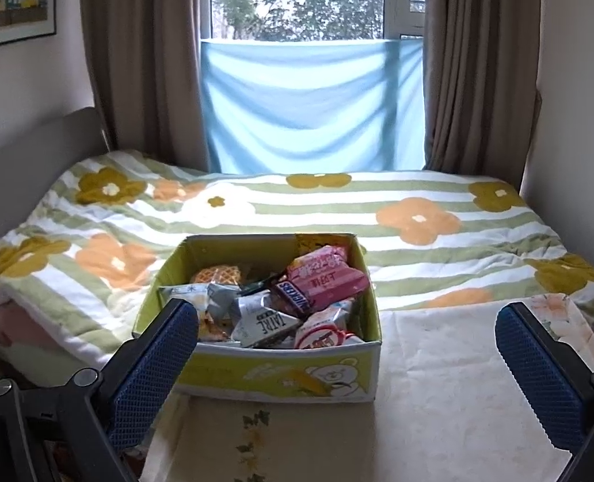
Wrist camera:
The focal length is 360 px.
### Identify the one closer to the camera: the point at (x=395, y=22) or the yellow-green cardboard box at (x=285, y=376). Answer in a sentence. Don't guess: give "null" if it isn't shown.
The yellow-green cardboard box at (x=285, y=376) is closer.

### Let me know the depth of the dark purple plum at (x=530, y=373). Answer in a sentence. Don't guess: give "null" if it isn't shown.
null

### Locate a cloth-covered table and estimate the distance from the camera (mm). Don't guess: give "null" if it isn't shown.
(x=434, y=426), 384 mm

